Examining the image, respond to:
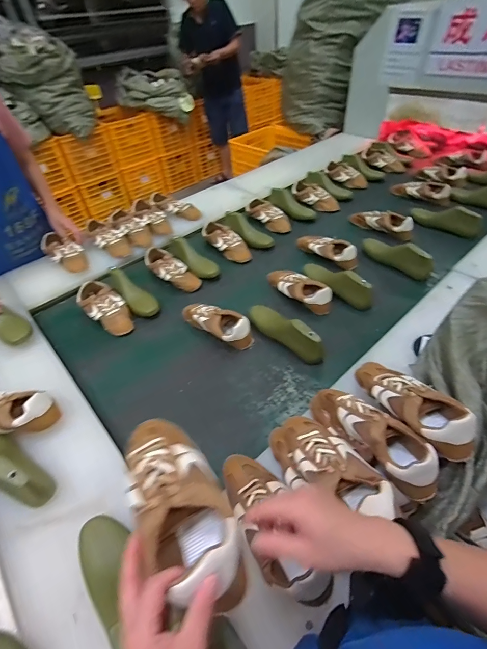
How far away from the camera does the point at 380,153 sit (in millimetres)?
1660

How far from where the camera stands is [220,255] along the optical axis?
118.8 centimetres

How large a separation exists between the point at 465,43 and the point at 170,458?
2058 mm

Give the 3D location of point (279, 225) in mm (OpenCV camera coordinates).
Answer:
(144, -397, 1297)

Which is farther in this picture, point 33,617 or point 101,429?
point 101,429

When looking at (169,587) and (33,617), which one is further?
(33,617)

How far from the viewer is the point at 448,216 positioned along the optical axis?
1.23 metres

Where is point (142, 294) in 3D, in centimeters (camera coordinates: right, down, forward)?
(-30.9, -9.3, 99.5)

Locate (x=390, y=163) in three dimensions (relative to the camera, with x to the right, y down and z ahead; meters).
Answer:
(0.747, -0.820, 1.645)

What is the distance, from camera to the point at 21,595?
1.613 ft

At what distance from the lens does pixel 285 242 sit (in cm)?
125.1

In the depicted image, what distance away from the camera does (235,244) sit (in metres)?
1.16

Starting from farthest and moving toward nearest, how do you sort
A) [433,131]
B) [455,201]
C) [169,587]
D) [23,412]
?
[433,131] → [455,201] → [23,412] → [169,587]

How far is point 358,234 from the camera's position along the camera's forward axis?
124.7 centimetres

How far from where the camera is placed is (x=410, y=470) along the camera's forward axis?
463mm

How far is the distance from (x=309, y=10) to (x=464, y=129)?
1073mm

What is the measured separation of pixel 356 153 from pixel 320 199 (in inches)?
19.50

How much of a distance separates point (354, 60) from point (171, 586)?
2.35m

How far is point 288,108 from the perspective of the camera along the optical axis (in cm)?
219.3

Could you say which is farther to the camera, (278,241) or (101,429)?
(278,241)

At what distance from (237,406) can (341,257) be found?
62.6 cm

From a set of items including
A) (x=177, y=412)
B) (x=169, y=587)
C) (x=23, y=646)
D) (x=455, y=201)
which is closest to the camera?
(x=169, y=587)

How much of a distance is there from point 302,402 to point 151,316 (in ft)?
1.73
